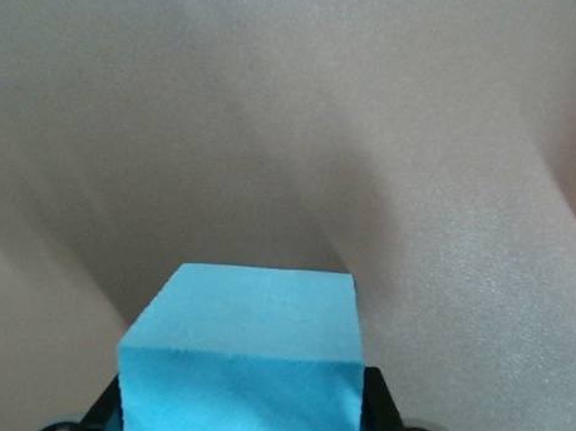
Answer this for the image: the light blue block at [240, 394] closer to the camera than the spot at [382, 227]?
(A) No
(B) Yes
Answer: B
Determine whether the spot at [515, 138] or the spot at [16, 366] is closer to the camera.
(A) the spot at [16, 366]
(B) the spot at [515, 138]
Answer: B
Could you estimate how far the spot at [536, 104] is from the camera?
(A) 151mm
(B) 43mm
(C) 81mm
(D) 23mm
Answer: A
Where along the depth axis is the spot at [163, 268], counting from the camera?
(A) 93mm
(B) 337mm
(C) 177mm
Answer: C
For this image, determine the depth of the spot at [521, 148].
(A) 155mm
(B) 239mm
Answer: A
